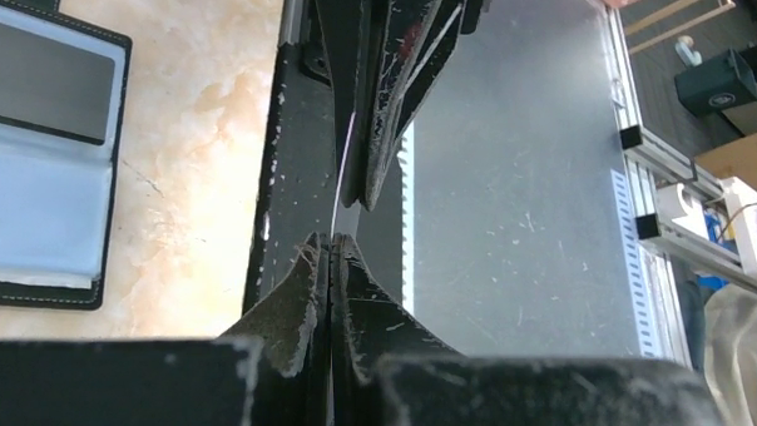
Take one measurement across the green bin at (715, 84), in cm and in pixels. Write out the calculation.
Real size ≈ 34.3 cm
Edges: (709, 60), (723, 109)
Size in the image = √((723 − 709)² + (109 − 60)²) = 51 px
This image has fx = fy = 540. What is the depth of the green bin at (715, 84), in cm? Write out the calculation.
Distance = focal length × real size / size in the image = 540 × 34.3 / 51 = 363.2 cm
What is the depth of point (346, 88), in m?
0.171
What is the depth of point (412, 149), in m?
0.447
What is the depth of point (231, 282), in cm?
31.7
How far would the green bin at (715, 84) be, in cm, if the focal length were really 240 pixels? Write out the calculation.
Distance = focal length × real size / size in the image = 240 × 34.3 / 51 = 161.4 cm
